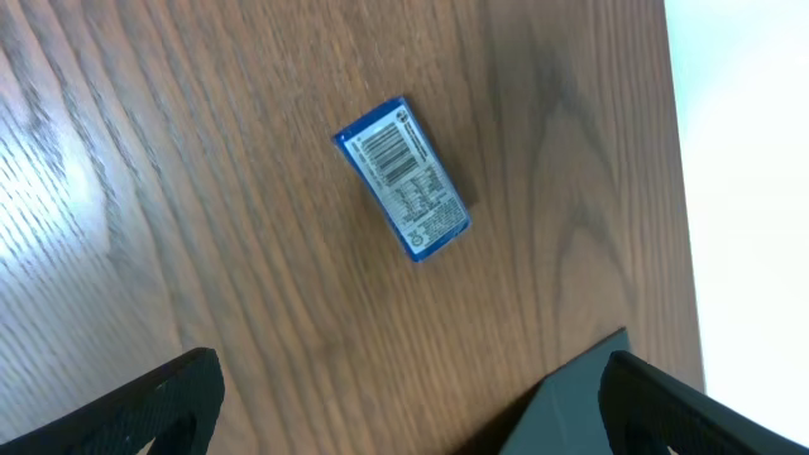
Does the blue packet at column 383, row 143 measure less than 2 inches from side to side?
Yes.
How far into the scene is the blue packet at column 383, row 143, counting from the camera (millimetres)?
Roughly 196 millimetres.
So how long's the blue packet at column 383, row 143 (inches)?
Roughly 3.0 inches.
